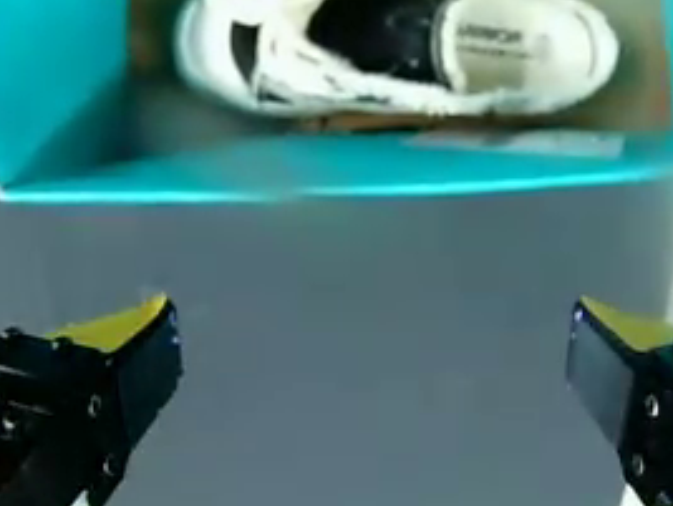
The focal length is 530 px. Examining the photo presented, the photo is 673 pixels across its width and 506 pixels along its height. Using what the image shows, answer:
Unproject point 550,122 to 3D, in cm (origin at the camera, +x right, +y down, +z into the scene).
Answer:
(13.9, -8.1, 31.9)

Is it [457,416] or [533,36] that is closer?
[533,36]

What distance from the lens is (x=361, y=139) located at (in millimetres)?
299

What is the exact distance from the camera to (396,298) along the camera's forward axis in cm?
36.6

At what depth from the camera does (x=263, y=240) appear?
1.187 feet

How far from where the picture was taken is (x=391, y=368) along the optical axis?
38.0cm

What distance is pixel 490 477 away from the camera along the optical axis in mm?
403

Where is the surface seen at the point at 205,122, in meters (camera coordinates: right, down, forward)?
(-0.087, -0.083, 0.337)

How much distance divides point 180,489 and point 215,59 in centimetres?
35.8

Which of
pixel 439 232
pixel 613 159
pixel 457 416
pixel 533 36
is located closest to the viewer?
pixel 613 159

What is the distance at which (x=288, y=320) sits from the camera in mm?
375

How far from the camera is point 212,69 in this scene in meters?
0.28

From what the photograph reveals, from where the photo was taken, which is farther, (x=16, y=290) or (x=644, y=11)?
(x=16, y=290)

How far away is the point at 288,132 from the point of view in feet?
1.10

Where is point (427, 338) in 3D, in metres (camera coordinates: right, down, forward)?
(0.062, 0.062, 0.372)

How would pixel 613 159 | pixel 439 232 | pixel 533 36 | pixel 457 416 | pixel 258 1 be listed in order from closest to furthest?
pixel 613 159 < pixel 258 1 < pixel 533 36 < pixel 439 232 < pixel 457 416

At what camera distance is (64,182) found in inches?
9.08

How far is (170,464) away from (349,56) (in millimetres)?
359

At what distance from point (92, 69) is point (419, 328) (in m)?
0.27

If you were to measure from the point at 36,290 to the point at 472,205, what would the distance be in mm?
343

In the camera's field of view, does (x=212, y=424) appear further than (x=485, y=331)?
Yes

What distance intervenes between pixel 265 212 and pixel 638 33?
0.29 meters

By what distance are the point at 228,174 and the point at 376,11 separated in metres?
0.12
